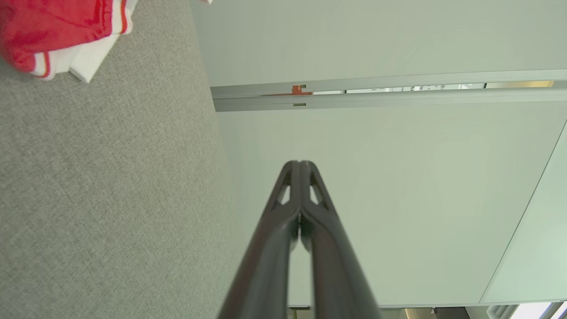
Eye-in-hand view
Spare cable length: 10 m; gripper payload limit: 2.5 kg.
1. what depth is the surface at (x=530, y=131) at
72.2 centimetres
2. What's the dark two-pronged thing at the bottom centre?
The gripper's fingers
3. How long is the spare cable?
The spare cable is 10 m long.
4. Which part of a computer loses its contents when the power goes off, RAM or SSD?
RAM
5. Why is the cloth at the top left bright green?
It isn't green; the cloth at the top left is red with white trim.
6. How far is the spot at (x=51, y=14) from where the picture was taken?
12.3 centimetres
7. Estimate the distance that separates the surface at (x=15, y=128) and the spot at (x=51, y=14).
6.0 centimetres
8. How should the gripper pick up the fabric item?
Pinch a fold gently and lift slowly
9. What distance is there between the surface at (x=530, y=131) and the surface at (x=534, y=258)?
56.3 centimetres
